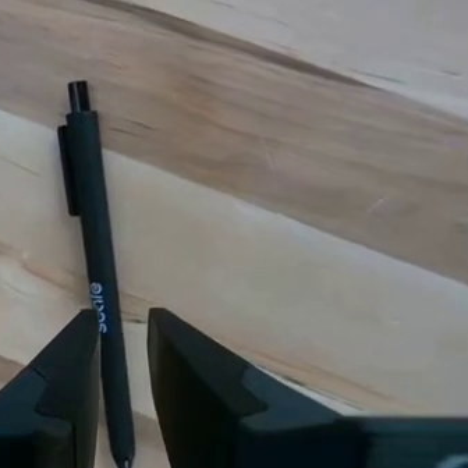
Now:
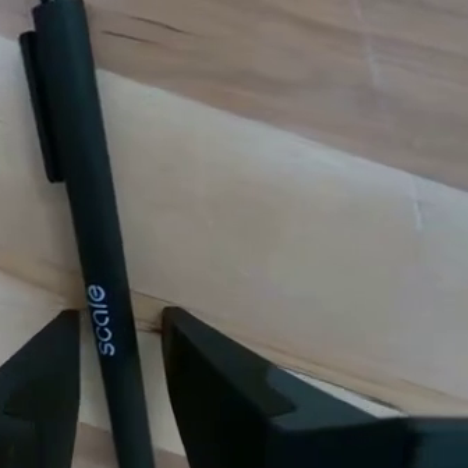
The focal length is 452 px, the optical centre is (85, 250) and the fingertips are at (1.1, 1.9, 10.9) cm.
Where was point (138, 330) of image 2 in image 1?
[123, 320]
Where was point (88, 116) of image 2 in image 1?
[96, 176]
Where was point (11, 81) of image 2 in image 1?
[51, 152]
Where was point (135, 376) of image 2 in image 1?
[121, 353]
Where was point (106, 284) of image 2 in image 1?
[103, 282]
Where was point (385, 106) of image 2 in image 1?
[278, 179]
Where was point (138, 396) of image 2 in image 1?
[122, 363]
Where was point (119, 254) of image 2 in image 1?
[112, 263]
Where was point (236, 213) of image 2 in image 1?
[190, 241]
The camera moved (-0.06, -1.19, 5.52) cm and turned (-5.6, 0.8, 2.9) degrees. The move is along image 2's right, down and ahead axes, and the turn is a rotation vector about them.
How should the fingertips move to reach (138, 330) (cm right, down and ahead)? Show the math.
Match in image 1: (123, 320)
Lens distortion: small
Corrected for the turn = (123, 320) rotated by (5.6, -0.8, -2.9) degrees = (119, 273)
Shift in y = 273 - 330 = -57 px
Pixels from centre = 273 - 250 = 23 px
Depth = (focal length * move down - pixels from centre * move ahead) / shift = (452 * (-1.19) - 23 * 5.52) / (-57) = (-537.88 - 126.96) / (-57) = -664.84 / (-57) = 11.7 cm
Right of the camera = (x - centre x) * depth / focal length = (138 - 85) * 11.7 / 452 = 1.4 cm
Down from the camera = (y - centre y) * depth / focal length = (330 - 250) * 11.7 / 452 = 2.1 cm
Offset = (right, down, depth) - fingertips = (1.4, 2.1, 11.7) - (1.1, 1.9, 10.9) = (0.3, 0.2, 0.8) cm
Would closing now pinch that exact spot? maybe
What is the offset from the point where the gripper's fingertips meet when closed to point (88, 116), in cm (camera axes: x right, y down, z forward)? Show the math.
Match in image 1: (96, 176)
Lens distortion: small, but the parallax is too slight for a reliable depth
Depth: about 9.0 cm
Right of the camera = (x - centre x) * depth / focal length = (88 - 85) * 9.0 / 452 = 0.1 cm
Down from the camera = (y - centre y) * depth / focal length = (116 - 250) * 9.0 / 452 = -2.7 cm
Offset = (right, down, depth) - fingertips = (0.1, -2.7, 9.0) - (1.1, 1.9, 10.9) = (-1.0, -4.6, -1.9) cm
Would closing now pinch that exact spot? no
